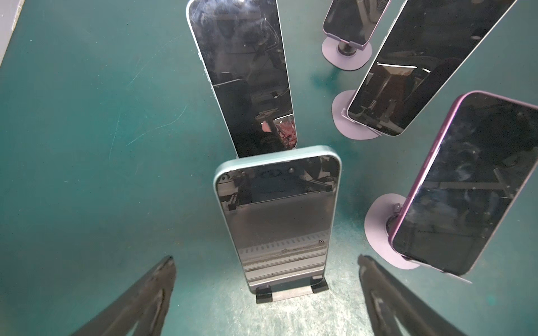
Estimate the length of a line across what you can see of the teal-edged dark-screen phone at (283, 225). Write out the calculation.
Real size: about 7.0 cm
Edge pixels: (230, 234), (334, 217)
Apparent size = sqrt((334 - 230)^2 + (234 - 217)^2) = 105 px
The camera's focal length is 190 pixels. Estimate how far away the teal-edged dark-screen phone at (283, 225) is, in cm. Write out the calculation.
Depth = focal length * real size / apparent size = 190 * 7.0 / 105 = 12.7 cm
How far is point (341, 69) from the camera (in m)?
0.32
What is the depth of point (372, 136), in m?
0.28
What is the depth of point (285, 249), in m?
0.14
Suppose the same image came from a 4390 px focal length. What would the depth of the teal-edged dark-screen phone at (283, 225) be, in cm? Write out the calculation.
Depth = focal length * real size / apparent size = 4390 * 7.0 / 105 = 292.7 cm
